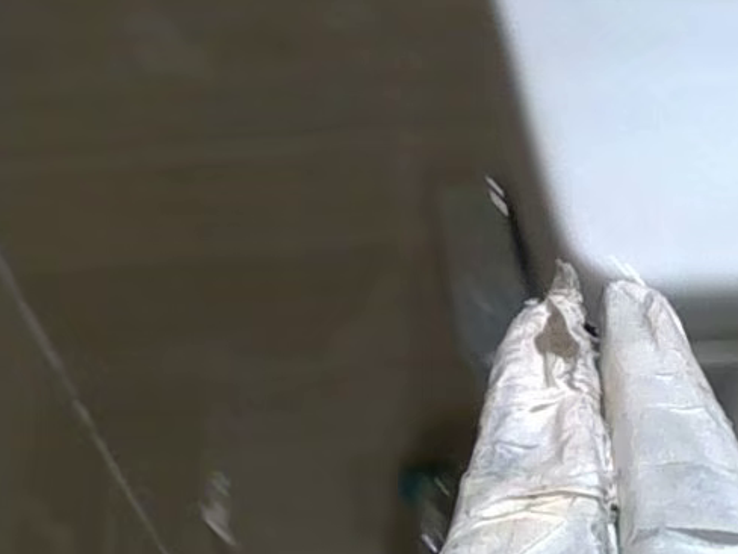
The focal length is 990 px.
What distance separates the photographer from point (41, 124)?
0.548 meters

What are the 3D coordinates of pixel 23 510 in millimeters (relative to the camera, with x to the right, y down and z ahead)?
(-203, 139, 593)

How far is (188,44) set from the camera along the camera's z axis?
0.520 meters

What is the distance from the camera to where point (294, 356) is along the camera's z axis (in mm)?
717

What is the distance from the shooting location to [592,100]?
1.063ft

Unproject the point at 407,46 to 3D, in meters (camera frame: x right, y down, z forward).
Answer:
(0.022, -0.120, 0.530)

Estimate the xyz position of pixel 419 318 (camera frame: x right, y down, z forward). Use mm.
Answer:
(37, 30, 695)

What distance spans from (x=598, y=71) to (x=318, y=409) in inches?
18.97

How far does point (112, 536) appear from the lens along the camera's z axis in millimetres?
768

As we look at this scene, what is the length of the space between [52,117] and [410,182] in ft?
0.655

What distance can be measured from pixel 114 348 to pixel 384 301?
188 millimetres

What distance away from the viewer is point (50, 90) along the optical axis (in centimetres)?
53.2

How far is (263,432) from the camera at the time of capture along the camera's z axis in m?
0.787

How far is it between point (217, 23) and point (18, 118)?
0.390ft

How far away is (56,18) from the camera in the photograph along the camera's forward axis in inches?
19.78

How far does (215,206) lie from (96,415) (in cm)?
23.3

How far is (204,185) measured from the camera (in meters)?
0.592
